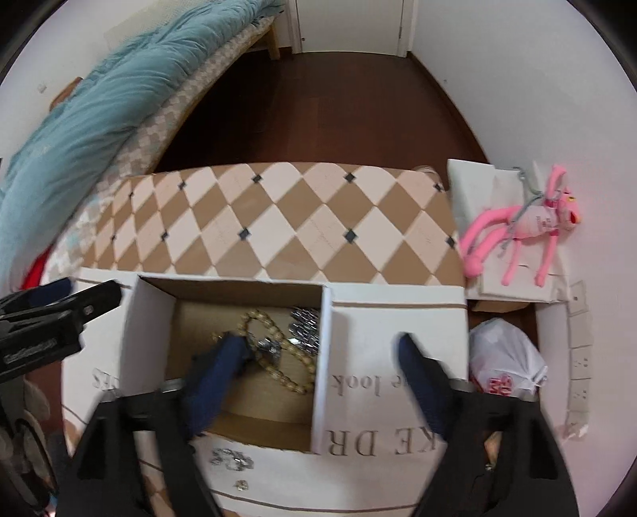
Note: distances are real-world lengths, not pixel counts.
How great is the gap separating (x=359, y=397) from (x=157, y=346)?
20.7 centimetres

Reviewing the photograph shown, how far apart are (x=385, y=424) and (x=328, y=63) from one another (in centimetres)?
195.1

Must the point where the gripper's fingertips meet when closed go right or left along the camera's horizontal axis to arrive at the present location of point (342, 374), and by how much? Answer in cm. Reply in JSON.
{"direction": "right", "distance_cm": 2.3}

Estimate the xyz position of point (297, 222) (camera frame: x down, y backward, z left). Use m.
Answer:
(-0.055, -0.273, 0.021)

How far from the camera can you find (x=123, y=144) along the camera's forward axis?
357 mm

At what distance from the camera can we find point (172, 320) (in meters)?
0.24

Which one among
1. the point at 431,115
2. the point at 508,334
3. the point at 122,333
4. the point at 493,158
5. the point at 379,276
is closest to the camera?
the point at 122,333

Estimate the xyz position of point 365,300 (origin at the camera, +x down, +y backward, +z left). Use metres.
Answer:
(0.029, -0.238, -0.048)

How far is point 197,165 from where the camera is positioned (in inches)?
36.95

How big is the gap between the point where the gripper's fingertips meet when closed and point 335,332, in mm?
103

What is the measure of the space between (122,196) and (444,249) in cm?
50.6

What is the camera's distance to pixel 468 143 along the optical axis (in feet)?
2.93

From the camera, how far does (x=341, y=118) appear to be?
998 mm

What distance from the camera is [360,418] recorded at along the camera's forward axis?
7.73 inches

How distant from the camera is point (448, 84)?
938mm

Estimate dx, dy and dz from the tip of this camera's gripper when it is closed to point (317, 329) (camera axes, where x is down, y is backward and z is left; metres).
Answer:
(0.018, -0.094, 0.000)

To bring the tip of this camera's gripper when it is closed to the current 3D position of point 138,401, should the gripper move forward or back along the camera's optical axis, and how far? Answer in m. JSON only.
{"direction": "back", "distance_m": 0.068}

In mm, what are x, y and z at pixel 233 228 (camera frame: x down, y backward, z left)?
(-49, -275, 98)

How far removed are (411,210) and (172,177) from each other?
350mm

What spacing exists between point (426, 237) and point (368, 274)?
0.275 feet

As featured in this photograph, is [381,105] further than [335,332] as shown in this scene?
Yes

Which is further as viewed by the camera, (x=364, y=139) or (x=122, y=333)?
(x=364, y=139)

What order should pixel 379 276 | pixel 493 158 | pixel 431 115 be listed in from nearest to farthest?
pixel 379 276
pixel 493 158
pixel 431 115

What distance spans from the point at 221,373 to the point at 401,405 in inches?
7.36

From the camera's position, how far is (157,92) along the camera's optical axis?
36.0 cm

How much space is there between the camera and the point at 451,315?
226mm

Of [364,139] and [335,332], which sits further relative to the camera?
[364,139]
